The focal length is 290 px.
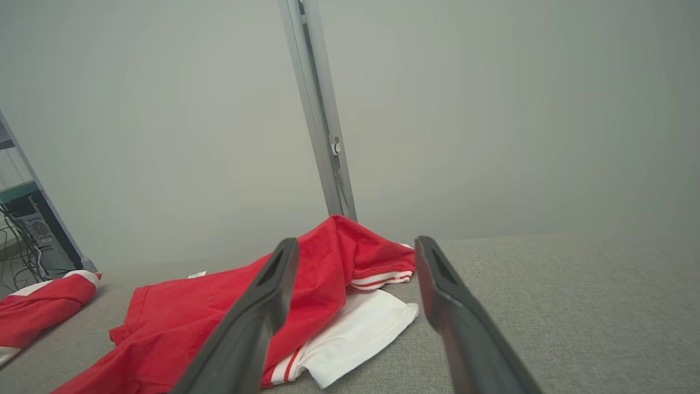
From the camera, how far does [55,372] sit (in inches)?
10.99

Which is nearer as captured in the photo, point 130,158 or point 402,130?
point 402,130

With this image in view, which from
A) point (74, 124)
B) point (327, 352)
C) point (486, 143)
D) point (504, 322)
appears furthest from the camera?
point (74, 124)

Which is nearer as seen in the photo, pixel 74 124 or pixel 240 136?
pixel 240 136

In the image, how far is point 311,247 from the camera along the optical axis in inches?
12.10

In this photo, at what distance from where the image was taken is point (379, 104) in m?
0.628

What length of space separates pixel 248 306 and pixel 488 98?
625 millimetres

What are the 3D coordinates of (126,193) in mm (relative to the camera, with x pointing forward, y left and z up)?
(844, 658, 11)

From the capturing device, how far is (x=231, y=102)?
2.245ft

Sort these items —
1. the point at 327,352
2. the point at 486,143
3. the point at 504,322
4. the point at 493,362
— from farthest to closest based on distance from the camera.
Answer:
the point at 486,143
the point at 504,322
the point at 327,352
the point at 493,362

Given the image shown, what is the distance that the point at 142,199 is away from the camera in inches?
33.05

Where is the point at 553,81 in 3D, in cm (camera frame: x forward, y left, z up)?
(54.0, -37.9, 21.5)

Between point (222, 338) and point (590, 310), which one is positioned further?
point (590, 310)

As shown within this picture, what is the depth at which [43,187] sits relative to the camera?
906 millimetres

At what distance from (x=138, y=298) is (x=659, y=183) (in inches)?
36.68

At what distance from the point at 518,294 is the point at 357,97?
0.494m

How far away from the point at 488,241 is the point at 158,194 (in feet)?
2.814

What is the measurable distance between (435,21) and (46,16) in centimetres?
91.9

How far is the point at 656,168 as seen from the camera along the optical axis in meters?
0.543

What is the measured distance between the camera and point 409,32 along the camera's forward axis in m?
0.569

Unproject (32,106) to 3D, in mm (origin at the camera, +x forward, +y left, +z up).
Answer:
(801, 902, 258)

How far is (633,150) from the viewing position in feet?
1.782

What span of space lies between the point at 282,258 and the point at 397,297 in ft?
0.785
